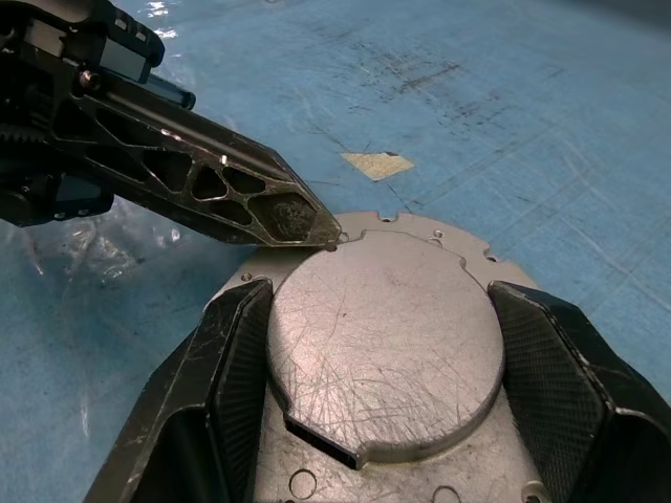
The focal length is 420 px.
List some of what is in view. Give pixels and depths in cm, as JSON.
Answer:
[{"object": "motor housing", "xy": [383, 347], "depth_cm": 9.1}]

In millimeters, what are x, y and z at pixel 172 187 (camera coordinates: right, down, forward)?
(-40, -17, 105)

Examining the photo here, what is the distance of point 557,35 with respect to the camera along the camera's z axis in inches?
11.86

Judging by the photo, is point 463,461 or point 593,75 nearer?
point 463,461

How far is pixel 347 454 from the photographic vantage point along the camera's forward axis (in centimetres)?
7.7

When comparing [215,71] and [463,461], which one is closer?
[463,461]

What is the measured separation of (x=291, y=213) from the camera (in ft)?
0.357

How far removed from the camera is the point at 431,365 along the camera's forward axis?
88mm

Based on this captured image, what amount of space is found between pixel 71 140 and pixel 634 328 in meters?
0.185

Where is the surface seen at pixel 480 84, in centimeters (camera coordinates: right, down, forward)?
(9.4, -10.6, 25.5)

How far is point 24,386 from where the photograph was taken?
133 mm

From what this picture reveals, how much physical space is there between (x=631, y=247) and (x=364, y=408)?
15.0 cm

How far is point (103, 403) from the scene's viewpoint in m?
0.129

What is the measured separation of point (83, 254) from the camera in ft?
0.553

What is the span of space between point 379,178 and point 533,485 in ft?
0.479

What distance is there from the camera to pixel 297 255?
0.367ft

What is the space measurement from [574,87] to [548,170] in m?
0.091

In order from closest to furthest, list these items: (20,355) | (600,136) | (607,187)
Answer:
(20,355) → (607,187) → (600,136)
